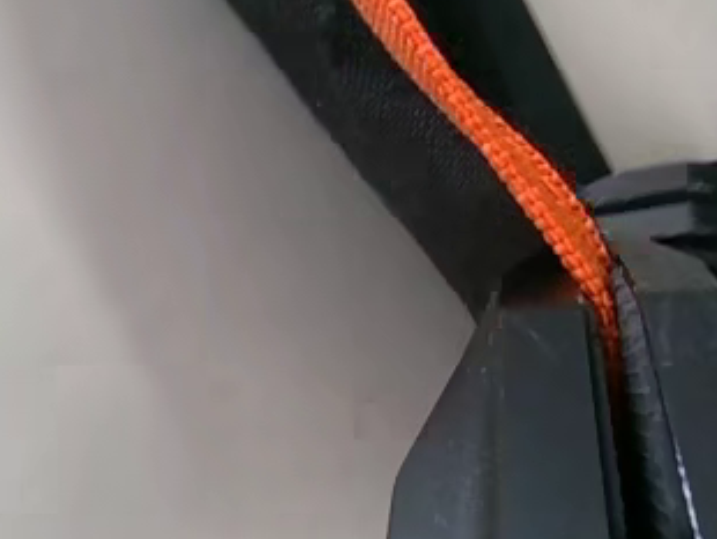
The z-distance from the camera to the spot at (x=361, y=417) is 159 mm.
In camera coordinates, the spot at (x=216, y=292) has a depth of 156 mm.
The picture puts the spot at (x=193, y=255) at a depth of 156 mm.
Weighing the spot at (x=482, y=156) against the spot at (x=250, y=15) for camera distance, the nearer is the spot at (x=482, y=156).
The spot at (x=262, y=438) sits 151 mm from the camera.
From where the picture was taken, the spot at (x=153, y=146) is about 159 mm away.
